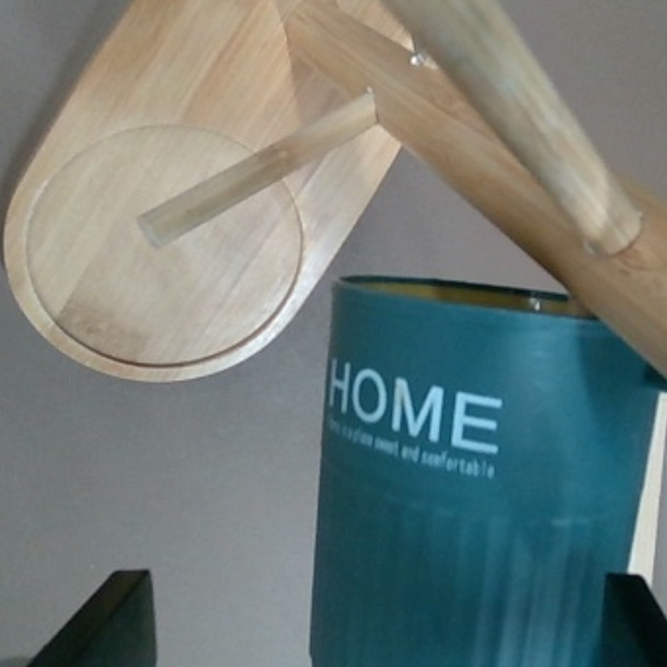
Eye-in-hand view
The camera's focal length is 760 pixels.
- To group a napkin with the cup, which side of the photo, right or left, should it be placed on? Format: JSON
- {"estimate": "right"}
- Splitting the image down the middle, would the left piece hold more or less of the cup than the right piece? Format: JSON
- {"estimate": "less"}
